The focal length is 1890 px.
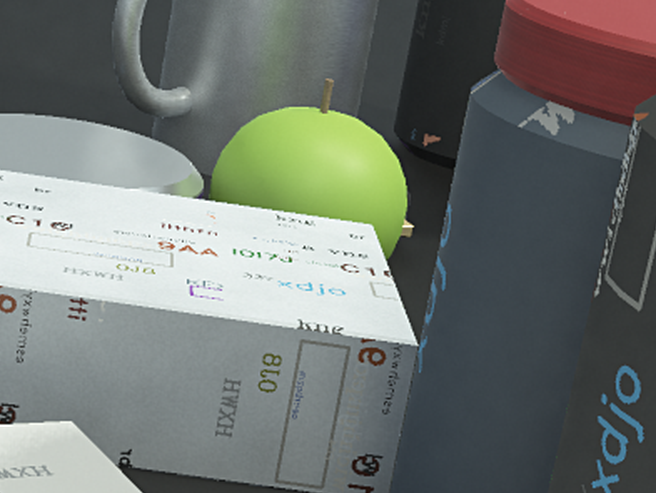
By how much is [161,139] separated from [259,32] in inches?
2.42

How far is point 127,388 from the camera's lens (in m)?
0.424

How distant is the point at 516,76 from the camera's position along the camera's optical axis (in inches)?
13.63

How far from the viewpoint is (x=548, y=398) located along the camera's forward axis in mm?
342

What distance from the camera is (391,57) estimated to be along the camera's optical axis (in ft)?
3.221

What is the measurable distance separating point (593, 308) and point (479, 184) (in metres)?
0.069

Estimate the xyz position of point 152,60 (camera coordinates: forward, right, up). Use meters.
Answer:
(0.870, -0.081, 0.086)

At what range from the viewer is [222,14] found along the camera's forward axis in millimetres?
677

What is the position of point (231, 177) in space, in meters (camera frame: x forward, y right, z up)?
(0.557, -0.028, 0.020)

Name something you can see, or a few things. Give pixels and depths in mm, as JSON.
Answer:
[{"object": "mug", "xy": [252, 14], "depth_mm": 673}]

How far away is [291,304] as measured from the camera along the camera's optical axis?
0.436 metres

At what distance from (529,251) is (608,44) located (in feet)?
0.129

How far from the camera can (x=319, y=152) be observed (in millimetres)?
549

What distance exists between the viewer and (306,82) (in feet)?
2.240
